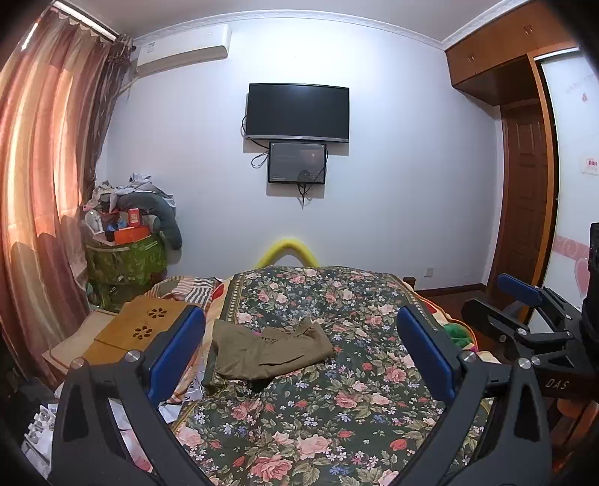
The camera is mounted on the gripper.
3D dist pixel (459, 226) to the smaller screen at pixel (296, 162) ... 1622 millimeters
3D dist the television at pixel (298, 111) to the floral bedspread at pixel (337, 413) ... 1658 millimeters
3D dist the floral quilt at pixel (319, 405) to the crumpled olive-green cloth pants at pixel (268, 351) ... 224 millimeters
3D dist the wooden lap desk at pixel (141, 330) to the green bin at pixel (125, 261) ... 863 millimeters
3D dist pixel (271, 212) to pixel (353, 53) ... 1508 millimeters
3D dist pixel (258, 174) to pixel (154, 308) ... 1167 millimeters
